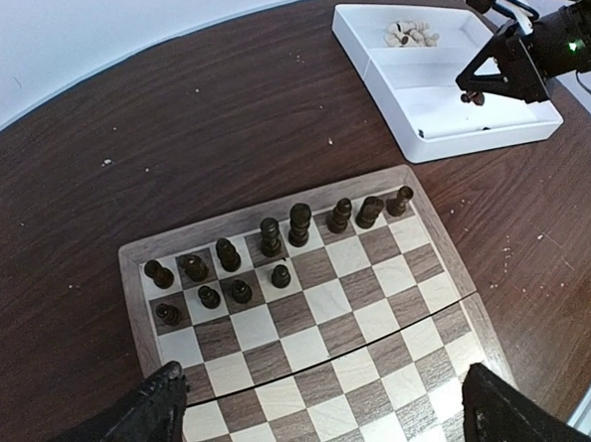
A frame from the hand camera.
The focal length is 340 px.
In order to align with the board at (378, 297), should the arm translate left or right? right
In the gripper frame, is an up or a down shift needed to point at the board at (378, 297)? down
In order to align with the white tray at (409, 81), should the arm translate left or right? right
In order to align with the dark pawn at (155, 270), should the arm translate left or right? left
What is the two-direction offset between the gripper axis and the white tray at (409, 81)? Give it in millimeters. 111 millimeters right / 76 millimeters up
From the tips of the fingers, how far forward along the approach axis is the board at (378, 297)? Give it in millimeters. about 151 millimeters
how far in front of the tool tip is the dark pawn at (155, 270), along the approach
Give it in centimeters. about 12.0 centimeters
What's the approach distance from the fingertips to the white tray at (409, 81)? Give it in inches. about 15.5 inches
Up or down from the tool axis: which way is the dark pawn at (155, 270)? down
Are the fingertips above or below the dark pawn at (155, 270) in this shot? below
